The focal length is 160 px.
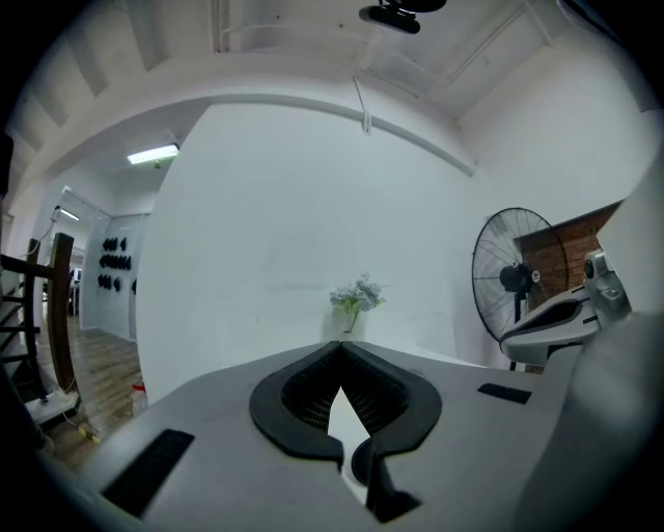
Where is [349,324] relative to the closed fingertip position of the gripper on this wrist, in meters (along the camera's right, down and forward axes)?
(0.037, 0.155, 0.417)

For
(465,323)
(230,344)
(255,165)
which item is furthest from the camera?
(465,323)

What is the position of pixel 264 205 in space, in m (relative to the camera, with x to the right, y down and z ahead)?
(-0.293, -0.243, 0.584)

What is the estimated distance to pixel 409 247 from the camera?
0.74 m

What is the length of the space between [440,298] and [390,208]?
21.52 inches

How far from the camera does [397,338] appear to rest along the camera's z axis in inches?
24.69

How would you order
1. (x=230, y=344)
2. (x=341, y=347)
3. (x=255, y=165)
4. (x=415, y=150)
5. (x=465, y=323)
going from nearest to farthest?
(x=341, y=347) < (x=230, y=344) < (x=255, y=165) < (x=465, y=323) < (x=415, y=150)

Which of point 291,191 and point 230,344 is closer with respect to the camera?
point 230,344

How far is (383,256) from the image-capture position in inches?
27.01

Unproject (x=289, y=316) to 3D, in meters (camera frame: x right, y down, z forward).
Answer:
(-0.163, 0.182, 0.530)

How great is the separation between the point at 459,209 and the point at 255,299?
4.617 feet

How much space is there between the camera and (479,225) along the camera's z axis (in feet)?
3.42

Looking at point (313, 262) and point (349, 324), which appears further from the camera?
point (313, 262)

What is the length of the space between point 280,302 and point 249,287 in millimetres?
124

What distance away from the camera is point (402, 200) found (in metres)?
0.80

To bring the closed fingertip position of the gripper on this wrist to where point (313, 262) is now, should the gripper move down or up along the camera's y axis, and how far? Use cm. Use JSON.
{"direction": "up", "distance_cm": 6.3}

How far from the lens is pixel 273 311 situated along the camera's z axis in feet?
1.70

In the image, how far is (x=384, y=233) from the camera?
0.71 meters

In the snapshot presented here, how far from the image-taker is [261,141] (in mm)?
640

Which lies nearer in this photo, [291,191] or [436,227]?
[291,191]

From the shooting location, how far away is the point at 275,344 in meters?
0.49

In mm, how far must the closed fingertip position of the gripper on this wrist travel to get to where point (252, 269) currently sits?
520

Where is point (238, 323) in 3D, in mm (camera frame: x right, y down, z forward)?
(-340, 204, 476)

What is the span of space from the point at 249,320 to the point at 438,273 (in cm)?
91.2

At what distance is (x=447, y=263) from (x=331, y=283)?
70.8 cm

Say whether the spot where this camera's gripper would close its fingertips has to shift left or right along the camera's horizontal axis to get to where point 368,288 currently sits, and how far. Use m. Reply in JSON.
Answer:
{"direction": "right", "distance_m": 0.093}

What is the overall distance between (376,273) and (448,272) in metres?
0.50
